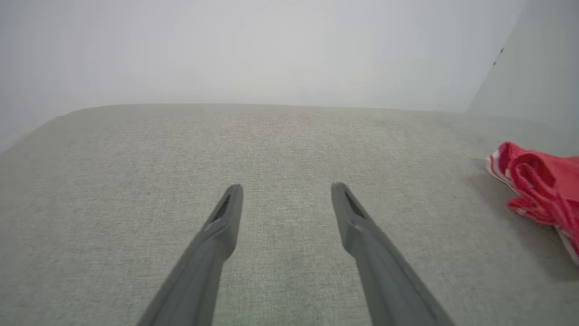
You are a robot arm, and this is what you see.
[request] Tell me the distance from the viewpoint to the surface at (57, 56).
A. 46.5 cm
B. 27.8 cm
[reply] A
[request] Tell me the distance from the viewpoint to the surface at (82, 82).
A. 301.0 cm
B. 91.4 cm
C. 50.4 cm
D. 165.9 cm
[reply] C
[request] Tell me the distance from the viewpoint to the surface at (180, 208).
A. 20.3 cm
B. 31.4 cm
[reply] A
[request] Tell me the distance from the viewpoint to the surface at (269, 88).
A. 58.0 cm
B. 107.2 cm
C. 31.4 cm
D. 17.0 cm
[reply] A
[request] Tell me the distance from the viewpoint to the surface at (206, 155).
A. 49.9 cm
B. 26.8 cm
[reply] B
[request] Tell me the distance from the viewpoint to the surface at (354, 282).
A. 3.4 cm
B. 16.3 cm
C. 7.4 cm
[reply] B
